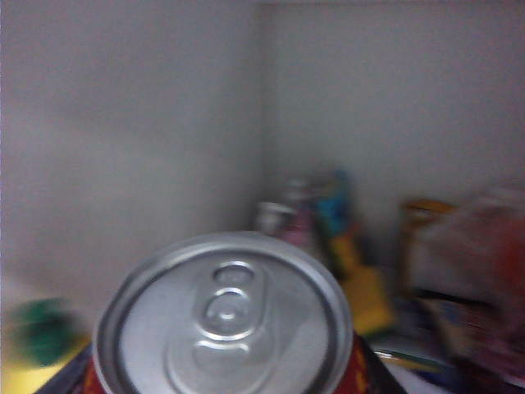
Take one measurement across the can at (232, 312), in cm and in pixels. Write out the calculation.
Real span ≈ 5.6 cm
Endpoints: (104, 312), (349, 312)
Span in pixels = 349 - 104 = 245 px
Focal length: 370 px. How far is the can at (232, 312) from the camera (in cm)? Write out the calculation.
Distance = focal length * real span / span in pixels = 370 * 5.6 / 245 = 8.5 cm
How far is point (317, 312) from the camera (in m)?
0.088
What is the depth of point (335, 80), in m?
0.564
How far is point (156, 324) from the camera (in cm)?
8.4
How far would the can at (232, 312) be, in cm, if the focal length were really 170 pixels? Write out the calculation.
Distance = focal length * real span / span in pixels = 170 * 5.6 / 245 = 3.9 cm
